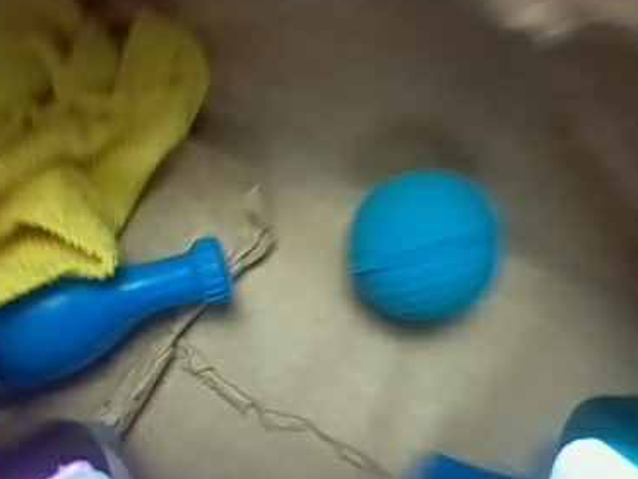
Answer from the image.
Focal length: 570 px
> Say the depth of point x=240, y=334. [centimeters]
Point x=240, y=334 sits about 16 cm away.
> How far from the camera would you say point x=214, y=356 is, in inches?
Looks like 6 in.
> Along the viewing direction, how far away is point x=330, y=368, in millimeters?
156 mm or so.
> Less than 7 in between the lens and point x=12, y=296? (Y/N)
Y.
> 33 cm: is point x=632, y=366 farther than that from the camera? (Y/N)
N.
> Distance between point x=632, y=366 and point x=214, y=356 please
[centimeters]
About 12 cm apart.
